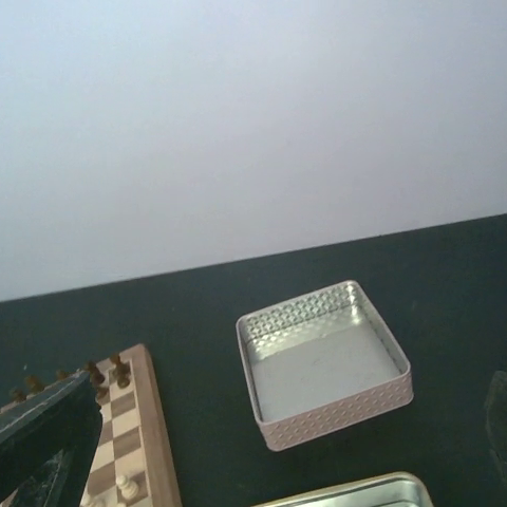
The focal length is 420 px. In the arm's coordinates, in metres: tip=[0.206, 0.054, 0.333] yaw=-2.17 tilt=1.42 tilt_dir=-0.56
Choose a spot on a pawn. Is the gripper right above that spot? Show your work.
Pawn: pixel (126, 485)
Where the gripper would land: below the image
Offset right in the image: about -0.230 m
Offset up in the image: about 0.140 m
Image right, in the arm's axes = (cos(yaw), sin(yaw)) = (cos(-2.17), sin(-2.17)) = (-0.564, -0.826)
Image up, in the arm's axes = (-sin(yaw), cos(yaw)) = (0.826, -0.564)
Move = offset right * image right + offset up * image up = -0.230 * (-0.564, -0.826) + 0.140 * (0.826, -0.564) = (0.245, 0.111) m
Target = tip + move = (0.206, 0.054) + (0.245, 0.111) = (0.451, 0.165) m
Distance to move = sqrt(0.245^2 + 0.111^2) = 0.269 m
Lined up (within 0.02 m)? 0.269 >= 0.02, so no
